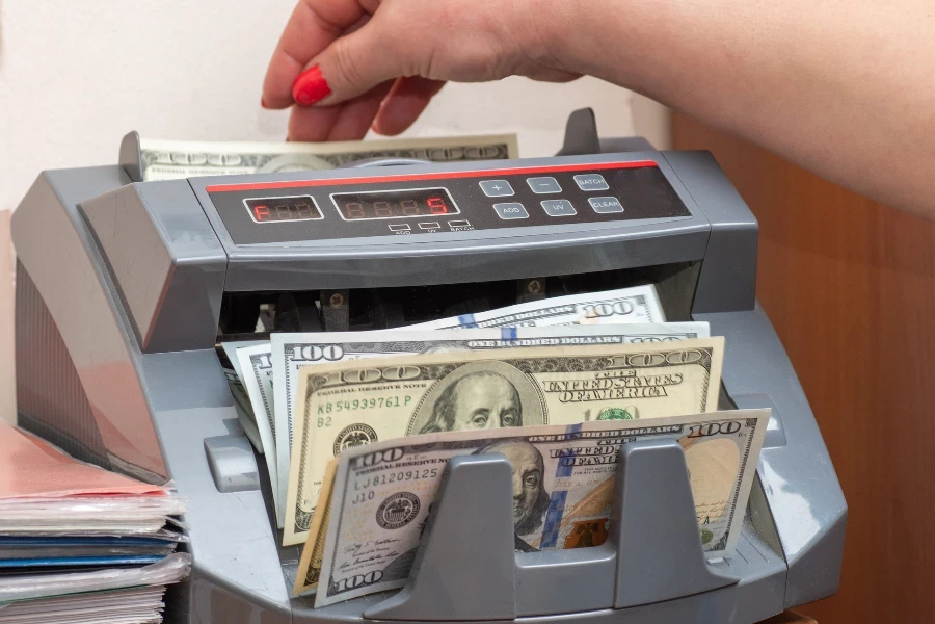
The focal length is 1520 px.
Operator: Tell me the distance between the machine control panel at pixel column 443, row 202 and the banknote in hopper at pixel column 540, row 493.
Robot: 5.5 inches
Operator: How big is the machine control panel at pixel column 443, row 202 along its longest side?
Robot: 7.3 inches
Operator: How long do you think the banknote in hopper at pixel column 540, row 493 is?
Robot: 6.0 inches
Operator: How far from the camera would you say the banknote in hopper at pixel column 540, row 493 is?
Robot: 21.3 inches
